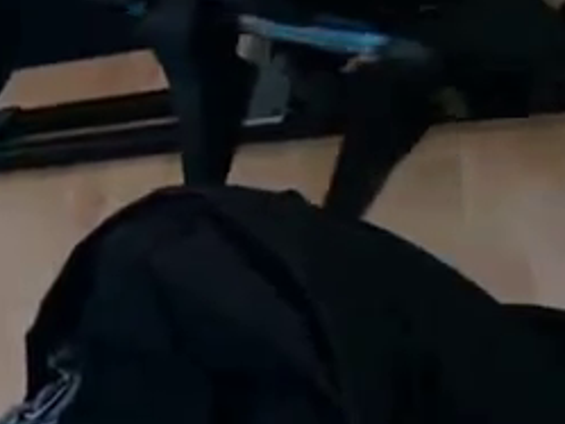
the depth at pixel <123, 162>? 69 centimeters.
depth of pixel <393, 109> 26 centimeters.
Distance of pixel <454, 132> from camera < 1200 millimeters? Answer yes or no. Yes.
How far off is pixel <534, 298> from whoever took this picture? 47 centimeters.
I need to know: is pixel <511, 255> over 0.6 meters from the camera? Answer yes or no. No.
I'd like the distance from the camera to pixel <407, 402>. 9 centimeters.
